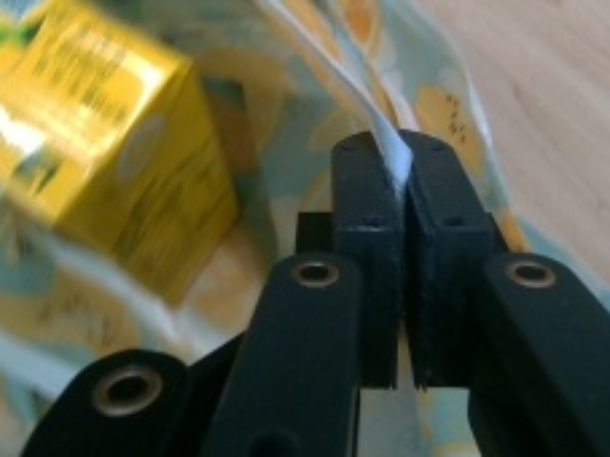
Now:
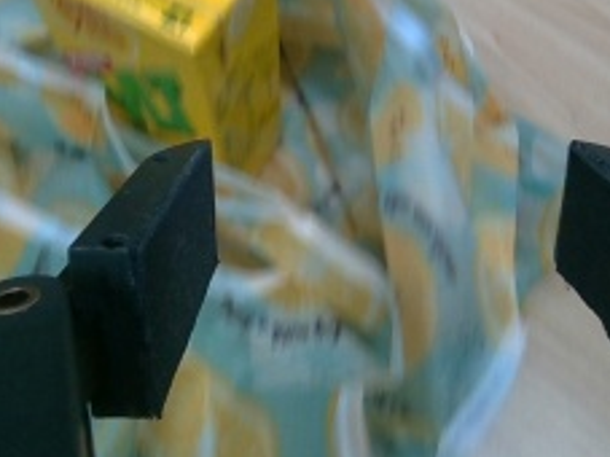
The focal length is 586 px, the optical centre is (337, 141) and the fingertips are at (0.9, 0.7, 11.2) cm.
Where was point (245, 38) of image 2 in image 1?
[156, 161]
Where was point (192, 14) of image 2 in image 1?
[58, 168]
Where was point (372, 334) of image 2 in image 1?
out of view
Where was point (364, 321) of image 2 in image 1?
out of view
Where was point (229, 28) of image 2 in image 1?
[118, 169]
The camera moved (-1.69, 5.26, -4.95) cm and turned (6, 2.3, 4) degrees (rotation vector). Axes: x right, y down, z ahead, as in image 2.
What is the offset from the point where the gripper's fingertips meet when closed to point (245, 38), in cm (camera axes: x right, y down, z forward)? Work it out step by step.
In image 1: (156, 161)
Lens distortion: small
Corrected for the turn = (156, 161) rotated by (-6, -2.3, -4) degrees = (132, 237)
Shift in y = 237 − 38 = 199 px
Pixels from centre = 237 − 141 = 96 px
Depth = (focal length × move down − pixels from centre × move ahead) ÷ shift = (586 × 5.26 − 96 × (-4.95)) ÷ 199 = (3082.36 − (-475.2)) ÷ 199 = 3557.56 ÷ 199 = 17.9 cm
Right of the camera = (x − centre x) × depth ÷ focal length = (245 − 337) × 17.9 ÷ 586 = -2.8 cm
Down from the camera = (y − centre y) × depth ÷ focal length = (38 − 141) × 17.9 ÷ 586 = -3.1 cm
From the fingertips = (right, down, depth) − fingertips = (-2.8, -3.1, 17.9) − (0.9, 0.7, 11.2) = (-3.7, -3.8, 6.7) cm
Is that point where the fingertips would close? no
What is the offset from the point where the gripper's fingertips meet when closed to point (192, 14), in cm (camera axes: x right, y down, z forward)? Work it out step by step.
In image 1: (58, 168)
Lens distortion: small
Corrected for the turn = (58, 168) rotated by (-6, -2.3, -4) degrees = (30, 252)
Shift in y = 252 − 14 = 238 px
Pixels from centre = 252 − 141 = 111 px
Depth = (focal length × move down − pixels from centre × move ahead) ÷ shift = (586 × 5.26 − 111 × (-4.95)) ÷ 238 = (3082.36 − (-549.45)) ÷ 238 = 3631.81 ÷ 238 = 15.3 cm
Right of the camera = (x − centre x) × depth ÷ focal length = (192 − 337) × 15.3 ÷ 586 = -3.8 cm
Down from the camera = (y − centre y) × depth ÷ focal length = (14 − 141) × 15.3 ÷ 586 = -3.3 cm
From the fingertips = (right, down, depth) − fingertips = (-3.8, -3.3, 15.3) − (0.9, 0.7, 11.2) = (-4.7, -4.0, 4.1) cm
Is that point where the fingertips would close? no
